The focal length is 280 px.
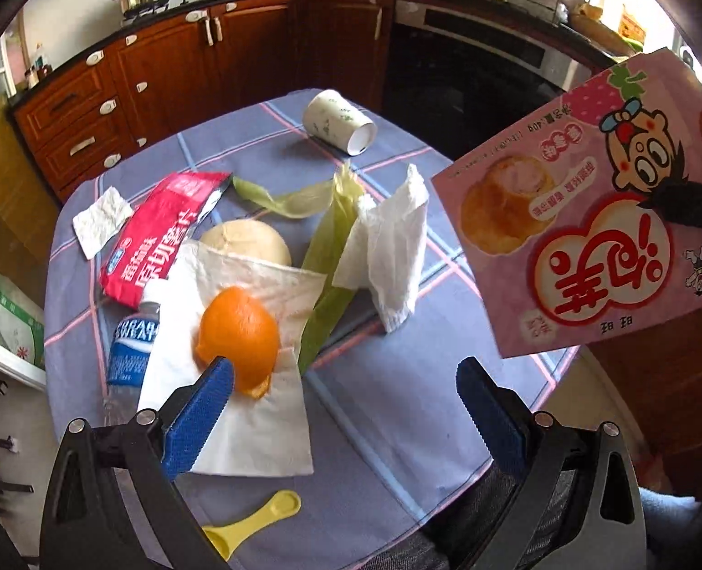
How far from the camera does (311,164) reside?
32.6cm

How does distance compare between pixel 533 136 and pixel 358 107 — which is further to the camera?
pixel 358 107

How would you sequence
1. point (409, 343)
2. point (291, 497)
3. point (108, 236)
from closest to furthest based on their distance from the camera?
point (291, 497)
point (409, 343)
point (108, 236)

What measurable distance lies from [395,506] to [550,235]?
191 mm

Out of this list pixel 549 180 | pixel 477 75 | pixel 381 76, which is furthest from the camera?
pixel 381 76

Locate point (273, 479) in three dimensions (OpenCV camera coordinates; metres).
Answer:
(-0.052, 0.133, 0.152)

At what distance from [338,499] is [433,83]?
36.00 inches

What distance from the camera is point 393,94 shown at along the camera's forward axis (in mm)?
779

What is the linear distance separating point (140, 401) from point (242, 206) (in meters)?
0.227

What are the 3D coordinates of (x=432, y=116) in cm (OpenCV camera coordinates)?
(25.3, -51.7, 72.5)

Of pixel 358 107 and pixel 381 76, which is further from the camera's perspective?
pixel 381 76

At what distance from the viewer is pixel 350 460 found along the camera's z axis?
164 millimetres

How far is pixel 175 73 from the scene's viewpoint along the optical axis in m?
0.662

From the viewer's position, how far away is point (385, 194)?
303 millimetres

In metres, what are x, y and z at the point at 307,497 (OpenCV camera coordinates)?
(-0.028, 0.144, 0.148)

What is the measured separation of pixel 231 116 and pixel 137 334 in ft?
1.433

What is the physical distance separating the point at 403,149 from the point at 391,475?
1.255 feet

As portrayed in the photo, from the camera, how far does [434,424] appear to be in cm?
18.0

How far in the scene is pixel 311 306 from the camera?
7.95 inches

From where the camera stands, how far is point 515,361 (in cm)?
20.8

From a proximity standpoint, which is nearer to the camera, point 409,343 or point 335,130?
point 409,343

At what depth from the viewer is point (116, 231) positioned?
9.99 inches

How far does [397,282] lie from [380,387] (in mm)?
77
